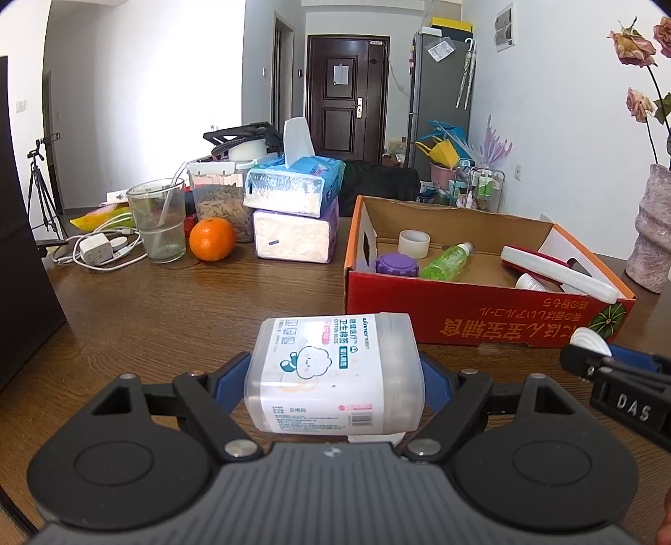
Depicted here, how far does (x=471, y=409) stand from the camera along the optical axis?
7.4cm

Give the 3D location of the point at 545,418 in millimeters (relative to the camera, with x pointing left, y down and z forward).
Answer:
(-54, 35, 61)

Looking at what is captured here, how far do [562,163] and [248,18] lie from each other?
258.2 centimetres

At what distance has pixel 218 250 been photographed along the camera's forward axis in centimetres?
38.7

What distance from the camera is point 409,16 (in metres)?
3.146

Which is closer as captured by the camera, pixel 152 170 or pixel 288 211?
pixel 288 211

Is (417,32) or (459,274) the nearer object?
(459,274)

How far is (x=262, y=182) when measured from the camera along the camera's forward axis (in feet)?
1.198

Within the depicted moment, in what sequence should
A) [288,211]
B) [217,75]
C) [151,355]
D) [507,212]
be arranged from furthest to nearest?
1. [217,75]
2. [507,212]
3. [288,211]
4. [151,355]

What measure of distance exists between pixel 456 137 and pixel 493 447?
255.7cm

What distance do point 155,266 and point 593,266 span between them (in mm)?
599

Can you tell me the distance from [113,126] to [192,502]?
143.07 inches

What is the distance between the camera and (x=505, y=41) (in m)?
1.421

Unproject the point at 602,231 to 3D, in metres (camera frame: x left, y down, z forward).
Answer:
(-0.984, -0.177, 0.828)

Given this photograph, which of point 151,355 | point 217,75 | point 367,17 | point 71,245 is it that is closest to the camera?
point 151,355

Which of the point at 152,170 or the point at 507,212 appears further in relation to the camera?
the point at 152,170

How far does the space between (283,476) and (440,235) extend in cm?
44.8

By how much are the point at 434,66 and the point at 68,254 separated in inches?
117.56

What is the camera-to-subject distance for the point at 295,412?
0.117 meters

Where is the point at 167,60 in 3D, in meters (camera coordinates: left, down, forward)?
(1.507, -1.987, 2.015)

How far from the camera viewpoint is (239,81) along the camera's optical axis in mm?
2130

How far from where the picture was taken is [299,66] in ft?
11.654

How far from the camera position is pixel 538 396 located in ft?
0.264
